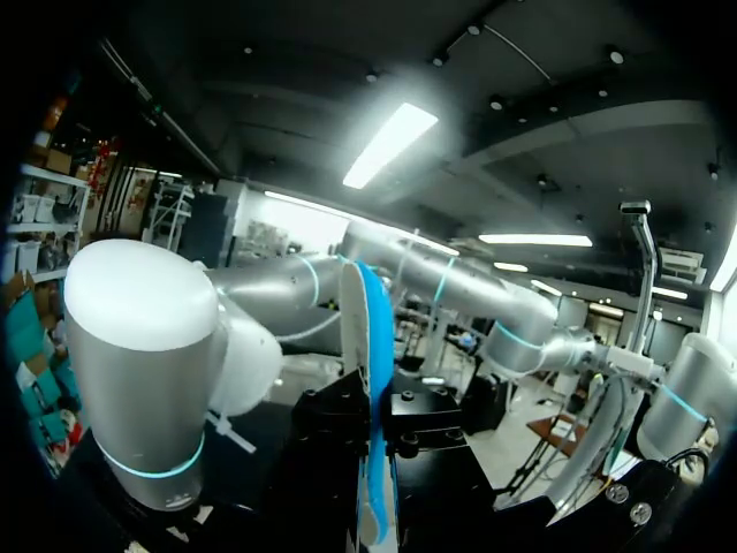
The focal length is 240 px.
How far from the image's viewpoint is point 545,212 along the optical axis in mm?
3032

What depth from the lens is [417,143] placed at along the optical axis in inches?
104.17

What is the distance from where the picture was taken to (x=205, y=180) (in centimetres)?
402.8

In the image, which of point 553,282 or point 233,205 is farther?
point 553,282

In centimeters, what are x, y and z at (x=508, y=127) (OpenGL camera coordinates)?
(126.4, 149.0, -171.2)

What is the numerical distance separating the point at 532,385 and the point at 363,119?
4.939 metres

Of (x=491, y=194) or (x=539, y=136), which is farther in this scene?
(x=491, y=194)

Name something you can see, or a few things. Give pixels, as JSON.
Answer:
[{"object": "insole", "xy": [378, 346]}]

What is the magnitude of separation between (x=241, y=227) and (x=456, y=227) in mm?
4718

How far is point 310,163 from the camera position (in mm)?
4026

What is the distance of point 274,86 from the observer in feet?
6.281

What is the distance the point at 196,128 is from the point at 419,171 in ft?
12.550

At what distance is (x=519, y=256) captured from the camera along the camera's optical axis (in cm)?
493.1

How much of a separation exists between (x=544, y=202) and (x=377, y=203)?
317.3cm

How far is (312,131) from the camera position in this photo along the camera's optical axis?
2973 mm

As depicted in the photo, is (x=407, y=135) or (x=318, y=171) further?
(x=318, y=171)

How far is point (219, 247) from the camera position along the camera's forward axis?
1.493 m

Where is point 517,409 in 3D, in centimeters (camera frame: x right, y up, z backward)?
(188.2, -167.1, -251.6)
